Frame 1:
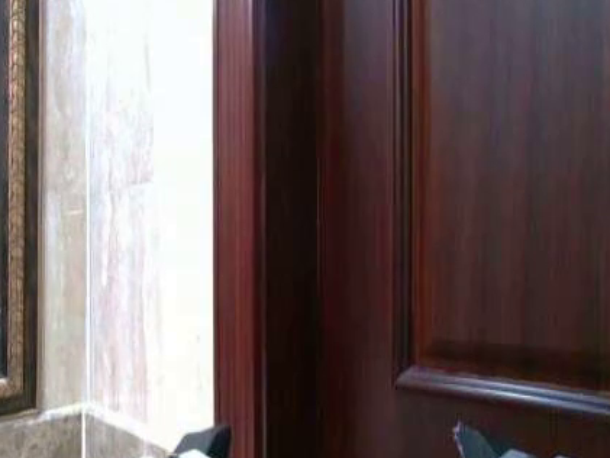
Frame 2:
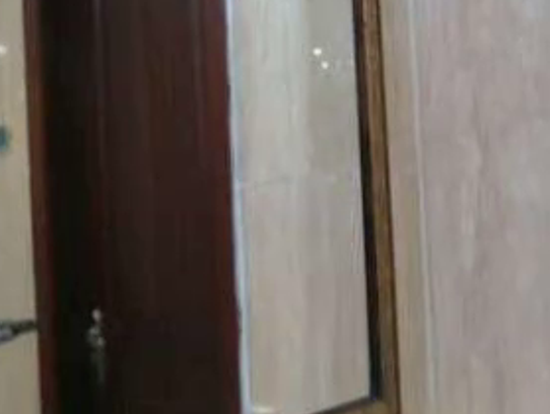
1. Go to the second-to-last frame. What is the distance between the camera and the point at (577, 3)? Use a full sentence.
The depth at the point at (577, 3) is 45.5 cm.
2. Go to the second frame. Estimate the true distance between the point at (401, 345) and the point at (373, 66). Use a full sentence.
The 3D distance between the point at (401, 345) and the point at (373, 66) comes to 26.9 cm.
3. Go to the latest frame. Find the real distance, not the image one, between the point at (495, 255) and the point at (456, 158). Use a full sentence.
A string stretched from the point at (495, 255) to the point at (456, 158) would measure 10.6 cm.
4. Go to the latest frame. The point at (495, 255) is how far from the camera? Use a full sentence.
The range from the camera to the point at (495, 255) is 80.7 cm.
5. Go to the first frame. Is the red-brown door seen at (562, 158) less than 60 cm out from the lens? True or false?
True
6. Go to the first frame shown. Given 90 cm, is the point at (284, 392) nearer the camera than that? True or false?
True
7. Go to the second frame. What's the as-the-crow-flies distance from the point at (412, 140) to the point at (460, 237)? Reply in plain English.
Straight-line distance, the point at (412, 140) to the point at (460, 237): 11.3 cm.
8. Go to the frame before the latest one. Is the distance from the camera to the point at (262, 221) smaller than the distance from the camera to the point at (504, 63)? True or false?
False
